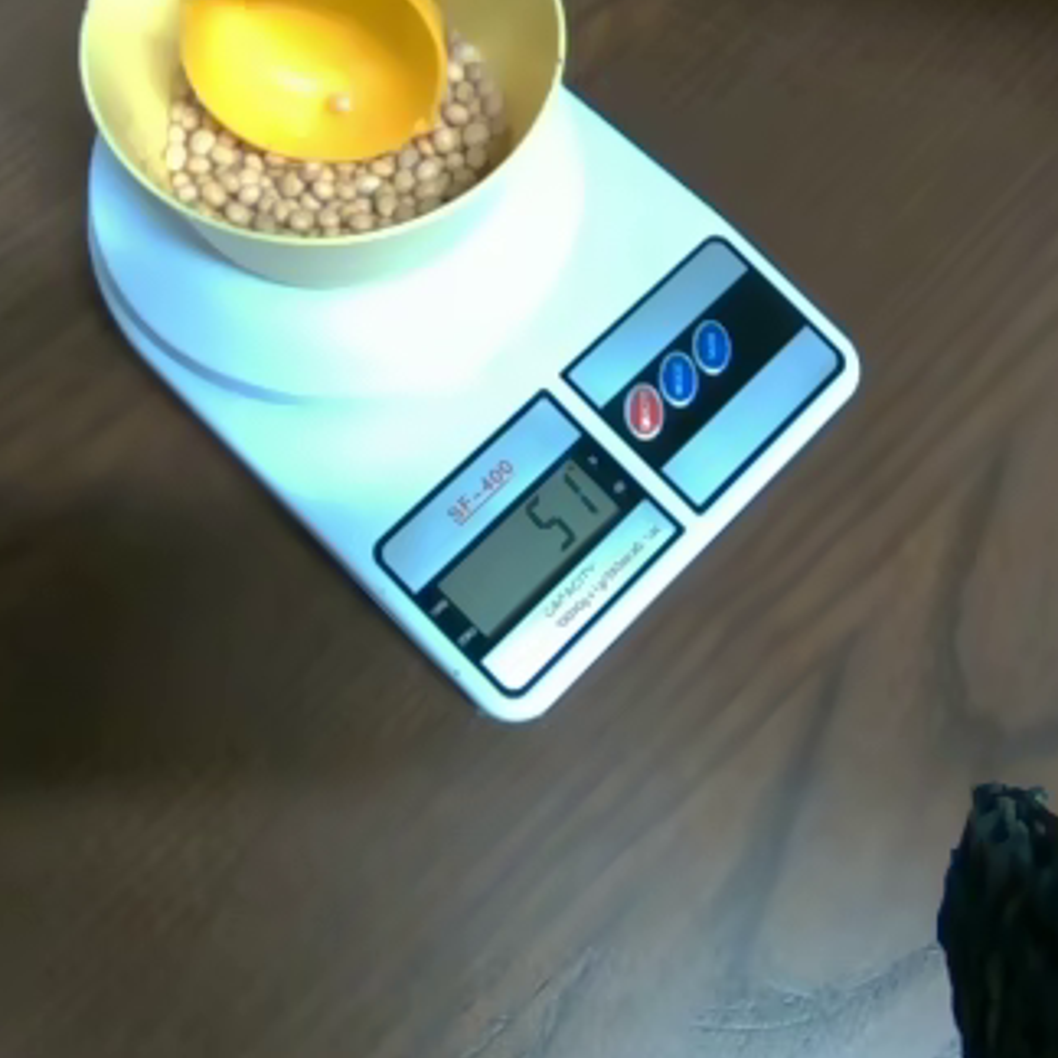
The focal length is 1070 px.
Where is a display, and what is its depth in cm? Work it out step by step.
Pixel: (566, 511)
Edges: (464, 614), (593, 485)
Apparent span = √((593 − 464)² + (614 − 485)²) = 182 px
Real span ≈ 5.0 cm
Depth = focal length × real span ÷ apparent span = 1070 × 5.0 ÷ 182 = 29.4 cm
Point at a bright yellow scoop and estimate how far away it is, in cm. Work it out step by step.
Pixel: (311, 34)
Edges: (181, 32), (442, 32)
Apparent span = 442 − 181 = 261 px
Real span ≈ 6.1 cm
Depth = focal length × real span ÷ apparent span = 1070 × 6.1 ÷ 261 = 25.0 cm
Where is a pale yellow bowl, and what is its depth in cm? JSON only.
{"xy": [501, 11], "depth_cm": 28.4}
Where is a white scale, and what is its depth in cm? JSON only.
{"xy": [514, 419], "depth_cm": 29.3}
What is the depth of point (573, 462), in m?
0.292
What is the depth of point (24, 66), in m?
0.355
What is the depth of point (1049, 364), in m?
0.326
